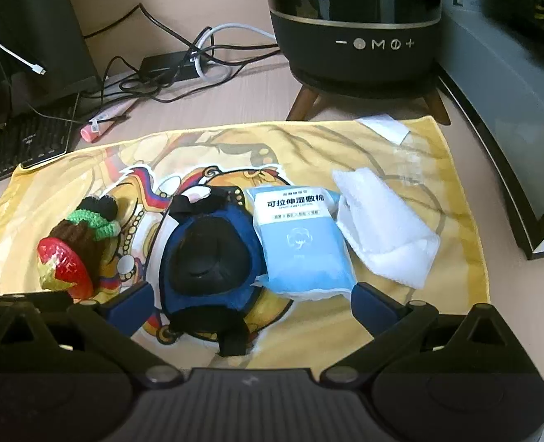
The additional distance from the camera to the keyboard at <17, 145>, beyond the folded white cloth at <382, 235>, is 7.1 inches.
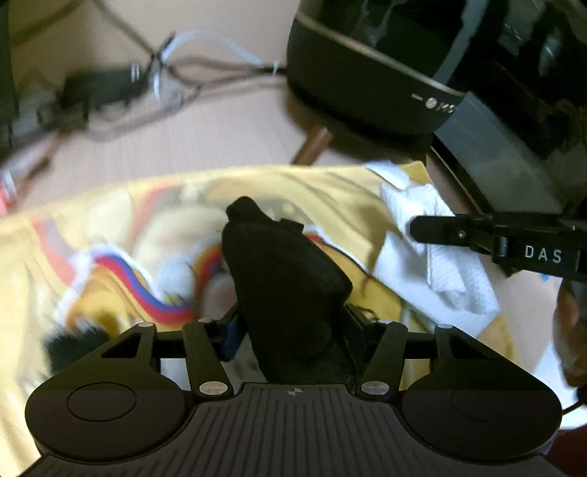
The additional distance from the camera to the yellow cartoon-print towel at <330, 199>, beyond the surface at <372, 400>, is 8.3 inches.
